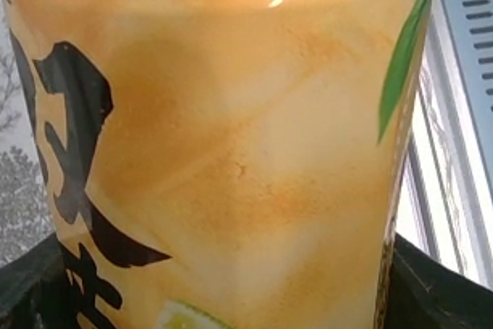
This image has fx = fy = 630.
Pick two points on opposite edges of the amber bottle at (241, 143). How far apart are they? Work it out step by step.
True span ~ 5.2 cm
Edges: (36, 143), (406, 143)
Span in pixels = 406 - 36 = 370 px
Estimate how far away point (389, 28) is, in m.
0.07
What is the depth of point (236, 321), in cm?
8.3
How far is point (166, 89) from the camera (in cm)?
7.0
